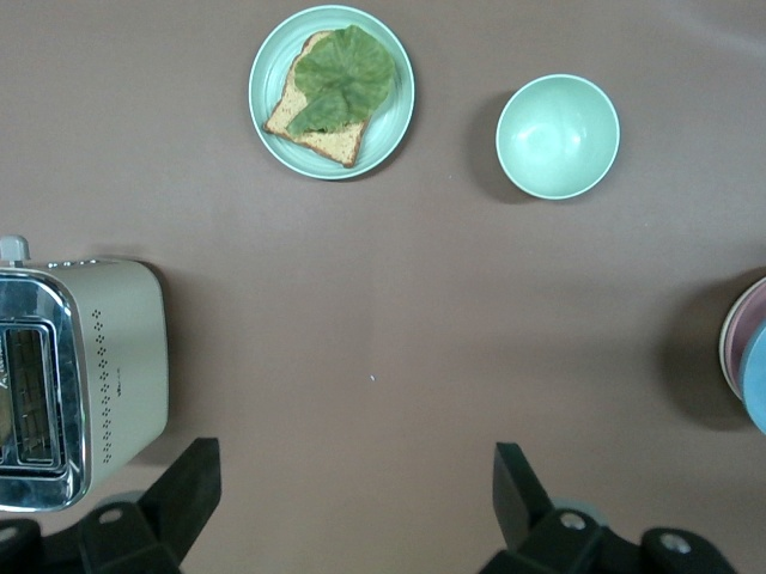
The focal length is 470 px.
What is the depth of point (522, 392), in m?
0.603
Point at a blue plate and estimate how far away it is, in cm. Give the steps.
Location: (389, 122)
Edges: (249, 92), (414, 92)
Apparent span = 414 - 249 = 165 px
True span ≈ 19.8 cm
Distance = focal length × true span / apparent span = 470 × 19.8 / 165 = 56.4 cm
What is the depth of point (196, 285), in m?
0.608
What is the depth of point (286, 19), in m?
0.540
